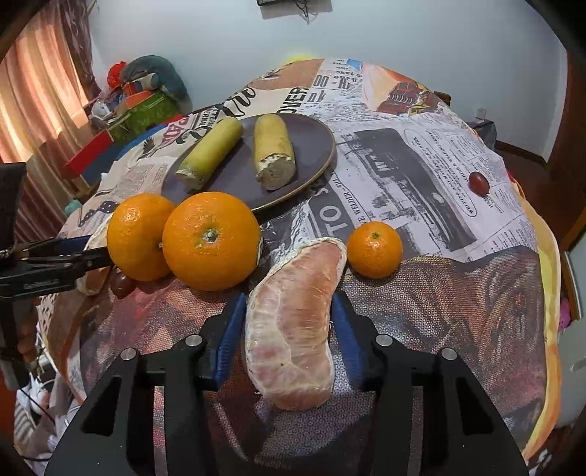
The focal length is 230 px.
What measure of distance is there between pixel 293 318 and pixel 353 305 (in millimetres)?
39

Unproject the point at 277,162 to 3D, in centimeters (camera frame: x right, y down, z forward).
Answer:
(-0.7, -6.5, 17.6)

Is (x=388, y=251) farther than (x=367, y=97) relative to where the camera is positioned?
No

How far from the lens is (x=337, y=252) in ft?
0.428

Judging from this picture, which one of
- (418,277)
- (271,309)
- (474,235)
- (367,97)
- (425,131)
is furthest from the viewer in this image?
(367,97)

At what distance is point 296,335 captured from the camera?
0.093 metres

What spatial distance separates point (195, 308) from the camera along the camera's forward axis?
0.135 metres

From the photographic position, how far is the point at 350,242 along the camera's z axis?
0.129 meters

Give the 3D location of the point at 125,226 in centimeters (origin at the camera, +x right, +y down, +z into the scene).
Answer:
(-10.7, -1.1, 12.3)

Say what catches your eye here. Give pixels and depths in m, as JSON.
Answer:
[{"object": "oranges", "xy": [139, 238], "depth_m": 0.127}, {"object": "dark plate", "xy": [315, 146], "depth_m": 0.207}, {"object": "small mandarin", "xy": [373, 248], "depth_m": 0.116}]

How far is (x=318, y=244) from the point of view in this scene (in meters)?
0.132

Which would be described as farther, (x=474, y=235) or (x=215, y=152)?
(x=215, y=152)

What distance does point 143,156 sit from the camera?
0.321m

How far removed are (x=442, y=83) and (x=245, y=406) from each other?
170.7 cm

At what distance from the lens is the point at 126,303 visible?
0.144m

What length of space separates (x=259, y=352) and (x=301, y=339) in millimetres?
19

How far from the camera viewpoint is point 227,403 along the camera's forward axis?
9.2 cm

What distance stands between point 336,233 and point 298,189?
0.046 metres
